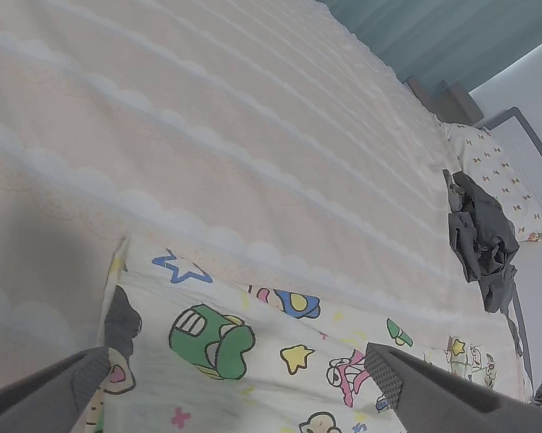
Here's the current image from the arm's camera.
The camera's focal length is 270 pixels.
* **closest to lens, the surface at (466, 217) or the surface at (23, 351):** The surface at (23, 351).
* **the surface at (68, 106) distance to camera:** 13.0 cm.
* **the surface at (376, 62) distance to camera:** 91.1 cm.
